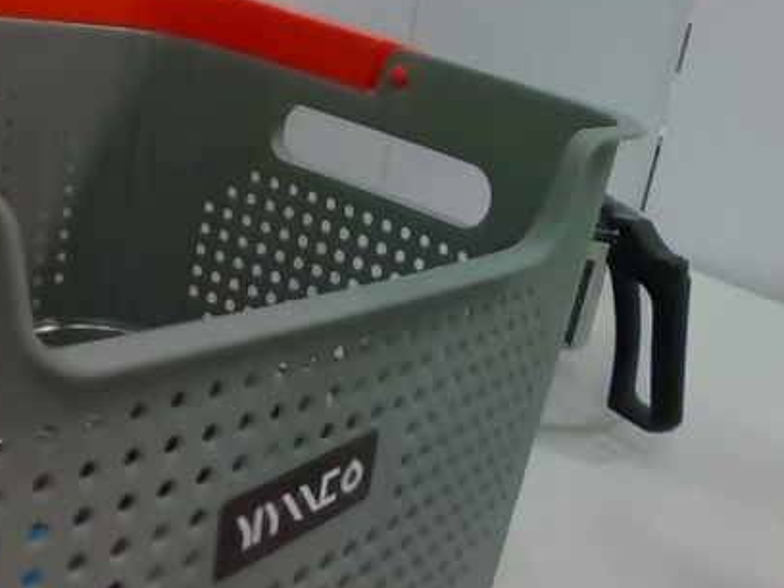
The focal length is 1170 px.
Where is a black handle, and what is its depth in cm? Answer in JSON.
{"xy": [637, 260], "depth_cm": 59.7}
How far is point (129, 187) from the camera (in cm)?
52.5
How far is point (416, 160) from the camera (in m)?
0.753
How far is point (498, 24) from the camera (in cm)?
77.9
